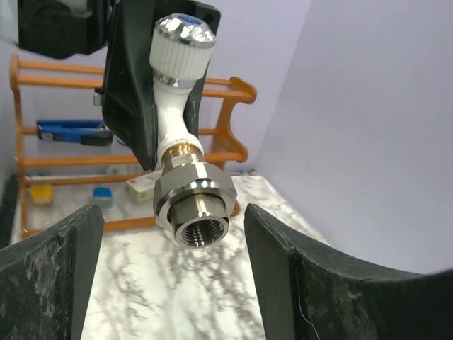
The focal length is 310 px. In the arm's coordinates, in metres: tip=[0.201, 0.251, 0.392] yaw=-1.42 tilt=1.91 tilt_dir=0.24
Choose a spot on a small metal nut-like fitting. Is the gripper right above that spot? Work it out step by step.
Small metal nut-like fitting: pixel (195, 188)
Where the gripper would land: (172, 210)
Error right in the picture ≈ 0.006 m
Error up in the picture ≈ -0.004 m
Picture right, in the arm's axes = (cos(yaw), sin(yaw)) = (cos(-1.42), sin(-1.42)) = (0.150, -0.989)
Picture up, in the arm's axes = (-sin(yaw), cos(yaw)) = (0.989, 0.150)
Move = error right × picture right + error up × picture up = 0.006 × (0.150, -0.989) + (-0.004) × (0.989, 0.150) = (-0.003, -0.007) m
Target = tip + move = (0.201, 0.251) + (-0.003, -0.007) = (0.198, 0.244) m
Length of the move = √((-0.003)² + (-0.007)²) = 0.008 m
Lined up (within 0.02 m)? 0.008 < 0.02, so yes
